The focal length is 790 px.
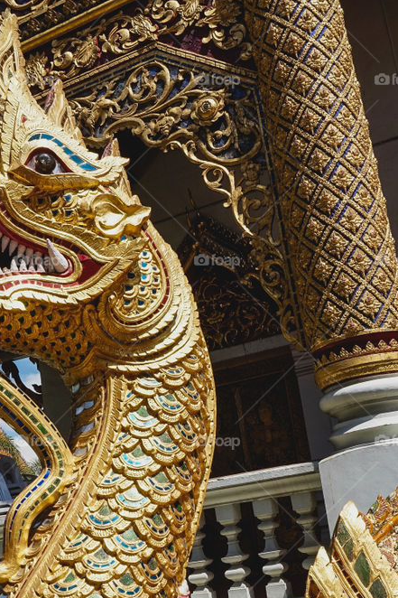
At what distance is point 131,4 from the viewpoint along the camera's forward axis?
4115mm

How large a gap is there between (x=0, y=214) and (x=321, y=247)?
2.22 m

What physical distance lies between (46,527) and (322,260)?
2.31m

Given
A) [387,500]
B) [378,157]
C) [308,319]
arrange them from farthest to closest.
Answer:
1. [378,157]
2. [308,319]
3. [387,500]

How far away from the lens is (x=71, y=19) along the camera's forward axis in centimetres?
420

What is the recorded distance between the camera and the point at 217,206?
6783mm

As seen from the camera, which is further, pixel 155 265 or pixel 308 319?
pixel 308 319

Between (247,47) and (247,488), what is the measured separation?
78.7 inches

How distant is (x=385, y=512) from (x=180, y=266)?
0.74 meters

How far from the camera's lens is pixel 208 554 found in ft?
18.3

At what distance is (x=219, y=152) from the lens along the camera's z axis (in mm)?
3748

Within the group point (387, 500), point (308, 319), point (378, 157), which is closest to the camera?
point (387, 500)

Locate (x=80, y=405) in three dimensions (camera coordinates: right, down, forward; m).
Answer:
(-0.20, 0.18, 1.34)

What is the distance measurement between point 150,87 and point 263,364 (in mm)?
3163

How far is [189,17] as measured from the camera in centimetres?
394

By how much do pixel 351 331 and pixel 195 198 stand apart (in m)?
3.85

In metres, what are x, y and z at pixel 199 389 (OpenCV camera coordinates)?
(0.00, 0.16, 1.36)

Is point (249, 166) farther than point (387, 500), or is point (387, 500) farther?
point (249, 166)

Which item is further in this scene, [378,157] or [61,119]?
[378,157]

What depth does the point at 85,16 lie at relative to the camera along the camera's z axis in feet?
13.7

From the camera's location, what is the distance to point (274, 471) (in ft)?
10.9

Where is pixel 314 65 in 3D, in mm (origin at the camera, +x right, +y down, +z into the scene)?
(486, -981, 3515)

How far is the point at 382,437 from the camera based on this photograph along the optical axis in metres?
3.06
